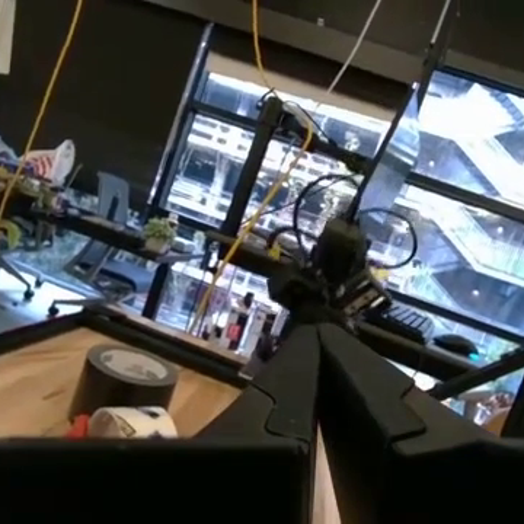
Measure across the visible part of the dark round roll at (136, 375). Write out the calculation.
True size ≈ 11.0 cm
Endpoints: (79, 382), (176, 371)
Size in pixels = √((176 - 79)² + (382 - 371)²) = 98 px
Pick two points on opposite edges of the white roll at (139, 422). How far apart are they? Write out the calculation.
True size ≈ 7.4 cm
Endpoints: (89, 422), (173, 422)
Size in pixels = 173 - 89 = 84 px
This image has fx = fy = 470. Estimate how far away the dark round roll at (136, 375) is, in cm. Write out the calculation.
Distance from the camera = focal length · true size / size in pixels = 470 · 11.0 / 98 = 52.8 cm
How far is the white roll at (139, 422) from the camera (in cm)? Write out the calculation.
Distance from the camera = focal length · true size / size in pixels = 470 · 7.4 / 84 = 41.4 cm
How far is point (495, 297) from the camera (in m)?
3.552
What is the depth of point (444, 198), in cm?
357.8
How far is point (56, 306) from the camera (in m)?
3.542
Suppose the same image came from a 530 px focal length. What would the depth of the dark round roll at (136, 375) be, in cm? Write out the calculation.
Distance from the camera = focal length · true size / size in pixels = 530 · 11.0 / 98 = 59.5 cm
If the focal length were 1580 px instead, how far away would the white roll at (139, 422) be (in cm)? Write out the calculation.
Distance from the camera = focal length · true size / size in pixels = 1580 · 7.4 / 84 = 139.2 cm
